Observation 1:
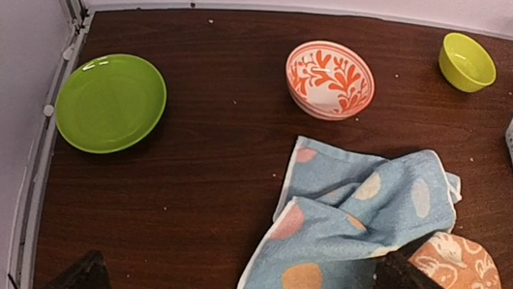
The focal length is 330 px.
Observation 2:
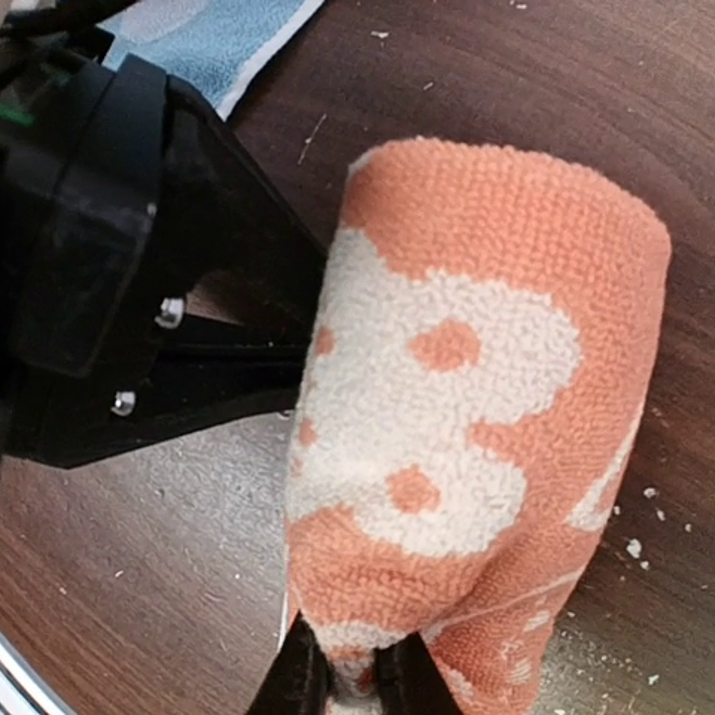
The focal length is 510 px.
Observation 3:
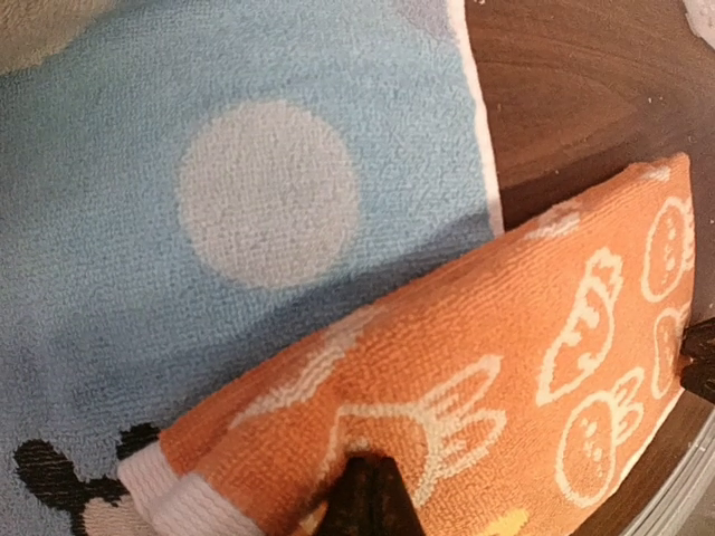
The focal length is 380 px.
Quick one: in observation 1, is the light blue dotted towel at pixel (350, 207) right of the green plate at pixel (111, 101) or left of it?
right
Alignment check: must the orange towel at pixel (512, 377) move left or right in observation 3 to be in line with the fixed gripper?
left
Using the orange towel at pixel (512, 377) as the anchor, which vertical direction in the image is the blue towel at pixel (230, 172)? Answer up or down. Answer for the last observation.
up
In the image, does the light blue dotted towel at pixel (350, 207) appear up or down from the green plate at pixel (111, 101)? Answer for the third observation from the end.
down
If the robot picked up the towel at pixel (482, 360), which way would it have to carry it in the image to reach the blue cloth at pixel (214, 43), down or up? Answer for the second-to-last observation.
up
